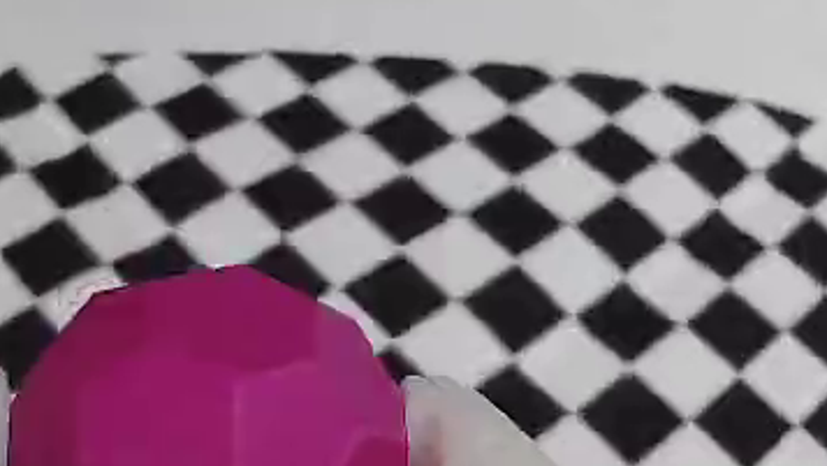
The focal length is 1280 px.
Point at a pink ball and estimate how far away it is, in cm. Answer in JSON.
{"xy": [207, 453], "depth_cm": 10.3}
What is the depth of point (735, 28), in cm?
37.9
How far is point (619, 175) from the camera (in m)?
0.334
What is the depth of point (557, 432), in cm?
27.9
